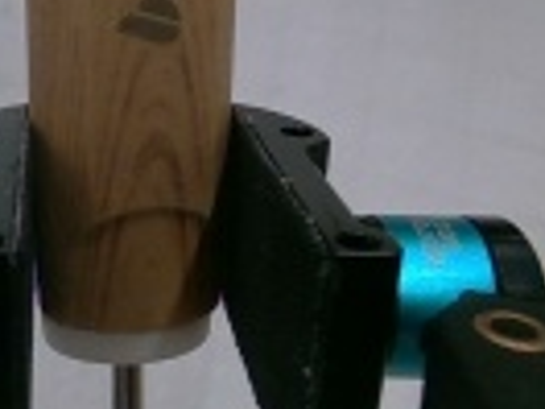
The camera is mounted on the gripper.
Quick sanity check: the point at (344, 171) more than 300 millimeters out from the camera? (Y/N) N
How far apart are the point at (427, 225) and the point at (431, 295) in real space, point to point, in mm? 9 millimeters
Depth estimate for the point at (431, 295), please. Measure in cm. 8.5 centimeters
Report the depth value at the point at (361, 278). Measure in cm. 8.0 centimeters
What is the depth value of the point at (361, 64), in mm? 238 millimeters
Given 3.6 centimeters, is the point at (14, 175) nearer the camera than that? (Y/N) N
